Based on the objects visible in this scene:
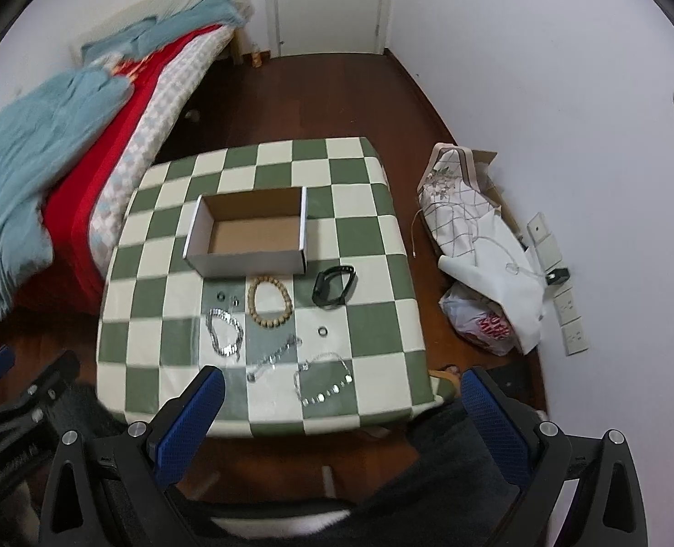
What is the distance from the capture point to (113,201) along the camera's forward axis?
0.511 metres

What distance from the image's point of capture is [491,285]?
65.5 centimetres

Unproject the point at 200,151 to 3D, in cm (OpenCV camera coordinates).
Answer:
(-70.4, -63.7, 123.9)

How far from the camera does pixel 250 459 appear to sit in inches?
26.28

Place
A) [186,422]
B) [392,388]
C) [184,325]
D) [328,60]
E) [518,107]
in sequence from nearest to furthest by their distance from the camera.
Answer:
1. [186,422]
2. [392,388]
3. [184,325]
4. [518,107]
5. [328,60]

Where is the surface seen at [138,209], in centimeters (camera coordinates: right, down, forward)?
(-44.5, -15.0, 50.5)

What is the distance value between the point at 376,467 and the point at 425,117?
1731 mm

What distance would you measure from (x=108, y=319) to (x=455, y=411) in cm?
63.2

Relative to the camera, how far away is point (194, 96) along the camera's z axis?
1535mm

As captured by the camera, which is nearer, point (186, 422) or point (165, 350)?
point (186, 422)

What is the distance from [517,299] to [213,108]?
1.867m

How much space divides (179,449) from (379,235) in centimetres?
45.0

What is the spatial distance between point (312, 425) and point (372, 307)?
0.195 metres

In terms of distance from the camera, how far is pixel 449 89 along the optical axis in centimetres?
112.7

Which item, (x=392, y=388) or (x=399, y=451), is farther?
(x=399, y=451)

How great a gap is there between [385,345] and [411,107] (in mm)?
1597

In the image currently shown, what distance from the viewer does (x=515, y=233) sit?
31.84 inches

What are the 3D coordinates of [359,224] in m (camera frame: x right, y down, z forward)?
(0.039, -0.087, 0.489)

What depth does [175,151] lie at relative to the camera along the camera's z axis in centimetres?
124.7

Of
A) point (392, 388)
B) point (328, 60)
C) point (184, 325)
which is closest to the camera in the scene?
point (392, 388)

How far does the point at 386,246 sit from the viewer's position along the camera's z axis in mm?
472

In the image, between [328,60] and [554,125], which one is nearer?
[554,125]

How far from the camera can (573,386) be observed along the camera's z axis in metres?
0.559
